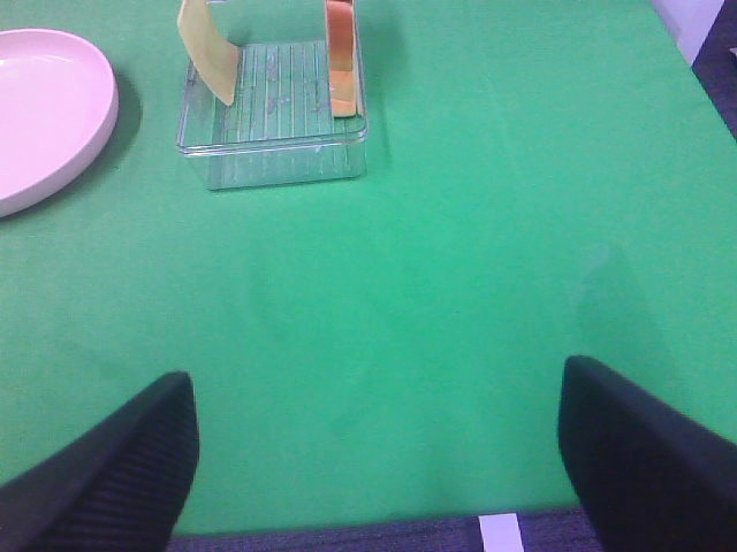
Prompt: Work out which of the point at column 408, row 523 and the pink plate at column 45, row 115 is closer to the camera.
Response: point at column 408, row 523

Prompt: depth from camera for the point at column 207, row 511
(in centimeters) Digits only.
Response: 31.1

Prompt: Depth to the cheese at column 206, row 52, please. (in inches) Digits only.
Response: 18.4

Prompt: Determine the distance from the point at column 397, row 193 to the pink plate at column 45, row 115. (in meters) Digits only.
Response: 0.292

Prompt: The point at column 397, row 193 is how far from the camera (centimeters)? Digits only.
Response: 42.7

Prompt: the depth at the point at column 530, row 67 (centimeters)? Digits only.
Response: 49.8

